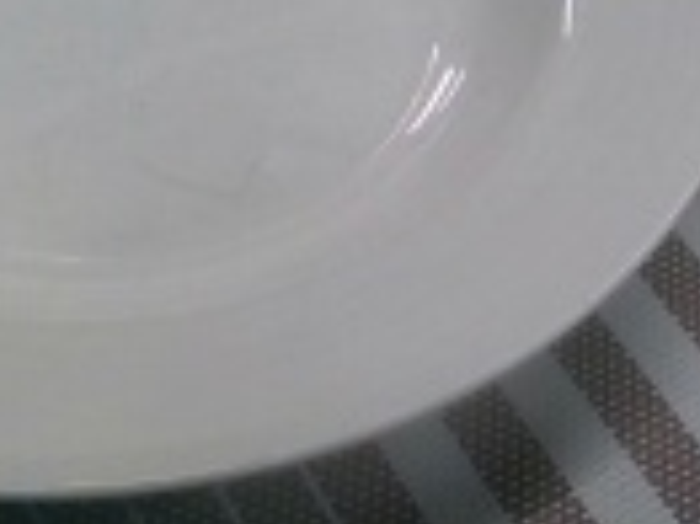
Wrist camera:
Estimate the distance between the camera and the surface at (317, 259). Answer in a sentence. Looking through the camera, the surface at (317, 259) is about 18.9 centimetres away.
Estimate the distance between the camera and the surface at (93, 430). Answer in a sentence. Looking through the camera, the surface at (93, 430) is about 14.2 centimetres away.
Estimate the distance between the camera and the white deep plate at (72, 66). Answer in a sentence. Looking through the camera, the white deep plate at (72, 66) is about 21.3 centimetres away.
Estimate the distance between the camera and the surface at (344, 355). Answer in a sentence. Looking through the camera, the surface at (344, 355) is about 15.2 centimetres away.
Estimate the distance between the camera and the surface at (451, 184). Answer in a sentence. Looking through the camera, the surface at (451, 184) is about 18.7 centimetres away.
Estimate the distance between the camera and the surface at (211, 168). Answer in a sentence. Looking through the camera, the surface at (211, 168) is about 20.1 centimetres away.
